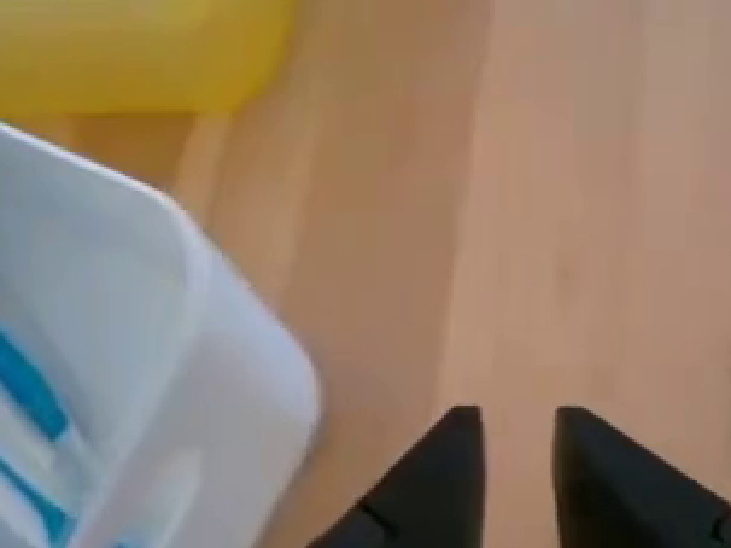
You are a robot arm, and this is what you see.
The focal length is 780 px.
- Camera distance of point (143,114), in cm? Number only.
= 26.8
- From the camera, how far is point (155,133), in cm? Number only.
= 26.3
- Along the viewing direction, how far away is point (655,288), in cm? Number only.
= 19.3
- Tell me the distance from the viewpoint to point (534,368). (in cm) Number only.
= 19.5
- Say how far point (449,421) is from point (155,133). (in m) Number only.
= 0.194
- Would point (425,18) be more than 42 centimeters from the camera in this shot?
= No
